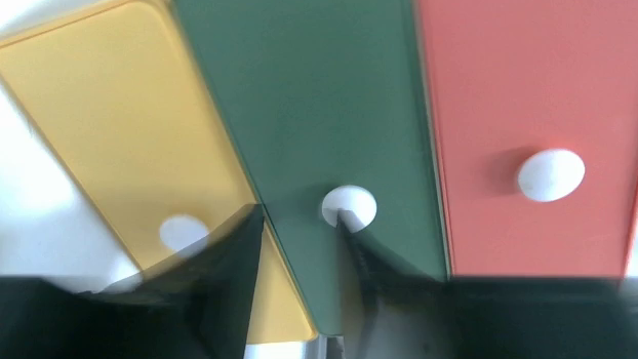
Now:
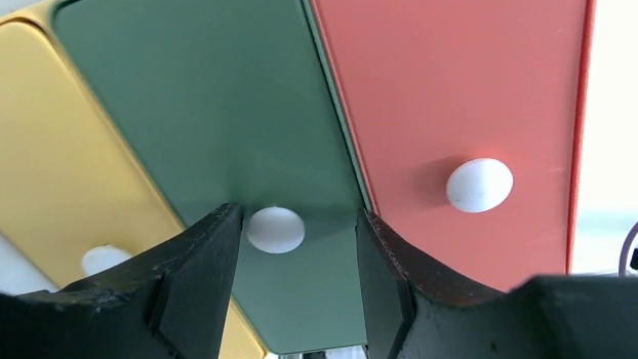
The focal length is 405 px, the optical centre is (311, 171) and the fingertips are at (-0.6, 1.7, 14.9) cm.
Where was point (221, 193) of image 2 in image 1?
[301, 171]
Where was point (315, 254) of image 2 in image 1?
[381, 234]
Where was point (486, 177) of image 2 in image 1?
[558, 167]
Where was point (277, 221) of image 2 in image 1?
[352, 198]
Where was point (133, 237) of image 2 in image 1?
[211, 208]
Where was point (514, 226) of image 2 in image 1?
[578, 218]
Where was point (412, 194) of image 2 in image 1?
[484, 181]
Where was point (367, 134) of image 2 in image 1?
[448, 121]
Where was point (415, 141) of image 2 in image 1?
[493, 129]
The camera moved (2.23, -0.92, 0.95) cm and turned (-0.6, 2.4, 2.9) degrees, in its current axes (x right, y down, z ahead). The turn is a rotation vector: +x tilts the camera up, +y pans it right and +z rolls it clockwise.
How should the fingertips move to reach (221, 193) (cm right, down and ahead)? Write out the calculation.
In image 1: (301, 171)
Lens distortion: small
Corrected for the turn = (301, 171) rotated by (0.6, -2.4, -2.9) degrees = (284, 168)
Shift in x = 284 − 221 = 63 px
Pixels from centre = 284 − 311 = -27 px
Depth = (focal length × move right − pixels from centre × move ahead) / shift = (405 × 2.23 − (-27) × 0.95) / 63 = (903.15 − (-25.65)) / 63 = 928.8 / 63 = 14.7 cm
Right of the camera = (x − centre x) × depth / focal length = (221 − 311) × 14.7 / 405 = -3.3 cm
Down from the camera = (y − centre y) × depth / focal length = (193 − 171) × 14.7 / 405 = 0.8 cm
Offset = (right, down, depth) − fingertips = (-3.3, 0.8, 14.7) − (-0.6, 1.7, 14.9) = (-2.7, -0.9, -0.2) cm
Between the fingers? maybe
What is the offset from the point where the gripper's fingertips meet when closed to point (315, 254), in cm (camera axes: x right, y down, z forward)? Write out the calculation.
In image 1: (381, 234)
Lens distortion: small
Corrected for the turn = (381, 234) rotated by (0.6, -2.4, -2.9) degrees = (367, 226)
Shift in x = 367 − 315 = 52 px
Pixels from centre = 367 − 311 = 56 px
Depth = (focal length × move right − pixels from centre × move ahead) / shift = (405 × 2.23 − 56 × 0.95) / 52 = (903.15 − 53.2) / 52 = 849.95 / 52 = 16.3 cm
Right of the camera = (x − centre x) × depth / focal length = (315 − 311) × 16.3 / 405 = 0.2 cm
Down from the camera = (y − centre y) × depth / focal length = (254 − 171) × 16.3 / 405 = 3.3 cm
Offset = (right, down, depth) − fingertips = (0.2, 3.3, 16.3) − (-0.6, 1.7, 14.9) = (0.8, 1.6, 1.4) cm
Between the fingers? no
